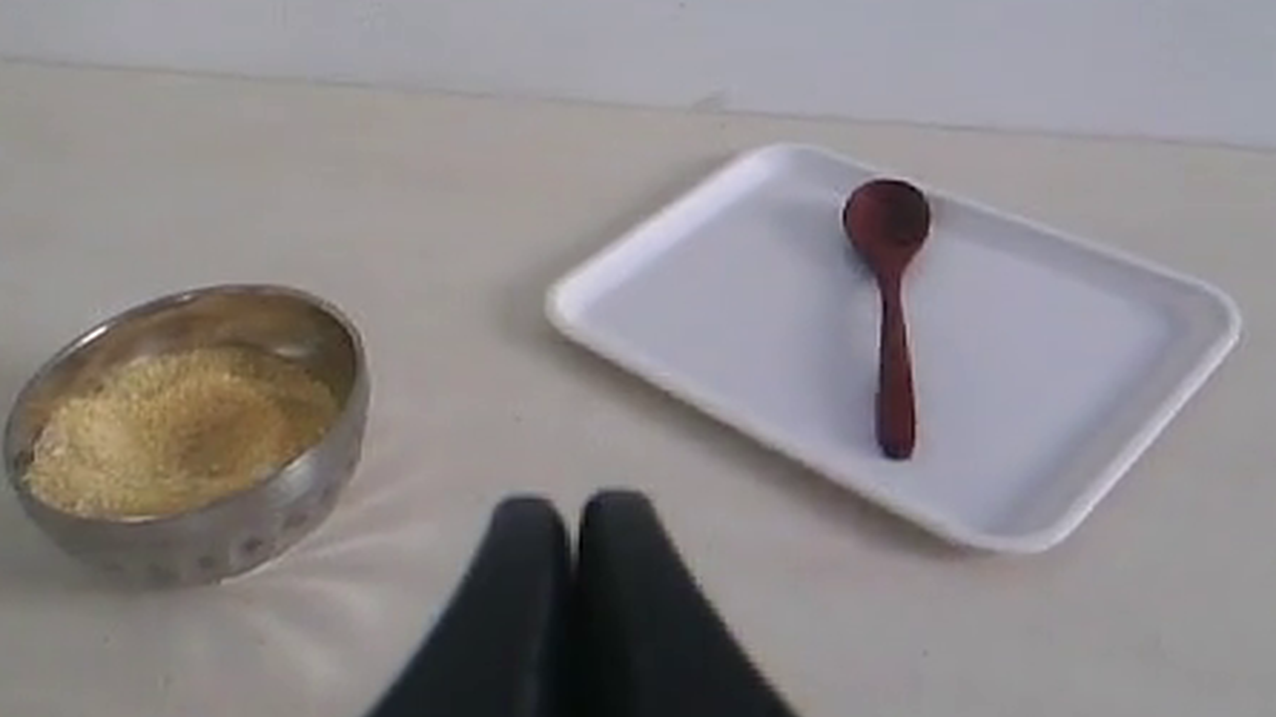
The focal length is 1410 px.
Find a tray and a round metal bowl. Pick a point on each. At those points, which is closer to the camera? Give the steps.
Tray: pixel (1062, 348), depth ~ 61.8 cm
Round metal bowl: pixel (207, 543), depth ~ 51.7 cm
Comparison: 51.7 < 61.8
Closer to the camera: round metal bowl
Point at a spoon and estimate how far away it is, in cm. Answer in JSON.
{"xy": [884, 213], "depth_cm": 69.7}
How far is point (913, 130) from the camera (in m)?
0.787
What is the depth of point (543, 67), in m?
0.849
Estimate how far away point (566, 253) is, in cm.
72.1
